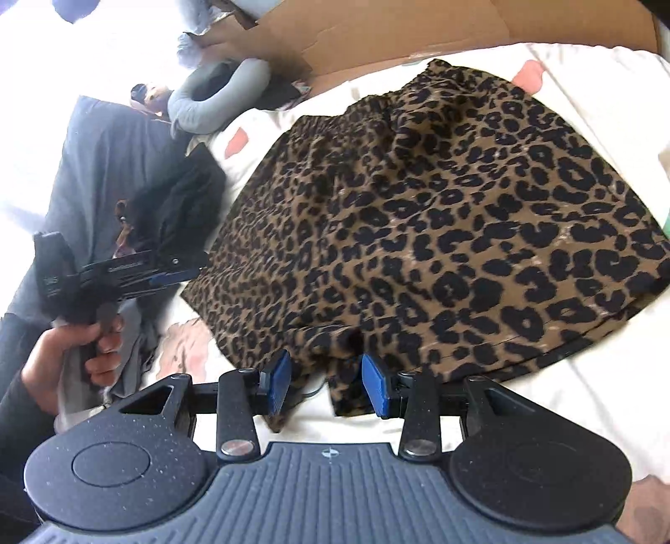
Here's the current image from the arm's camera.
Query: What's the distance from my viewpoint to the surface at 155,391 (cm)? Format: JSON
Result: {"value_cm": 7.4}
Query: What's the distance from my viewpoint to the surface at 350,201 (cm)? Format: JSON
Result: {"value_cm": 33.2}
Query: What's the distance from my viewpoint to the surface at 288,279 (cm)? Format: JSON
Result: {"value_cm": 35.2}
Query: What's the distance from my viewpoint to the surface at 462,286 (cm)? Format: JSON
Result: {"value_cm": 21.2}
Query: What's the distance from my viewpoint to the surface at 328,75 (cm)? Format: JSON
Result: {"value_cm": 61.3}
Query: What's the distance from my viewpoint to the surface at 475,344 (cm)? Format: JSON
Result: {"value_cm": 19.6}
